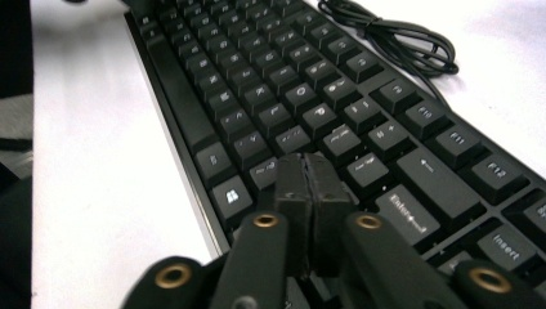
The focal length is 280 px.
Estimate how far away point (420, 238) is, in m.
0.104
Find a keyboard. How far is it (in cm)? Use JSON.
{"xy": [273, 88], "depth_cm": 16.6}
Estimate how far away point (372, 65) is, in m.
0.157
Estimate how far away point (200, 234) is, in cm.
13.9
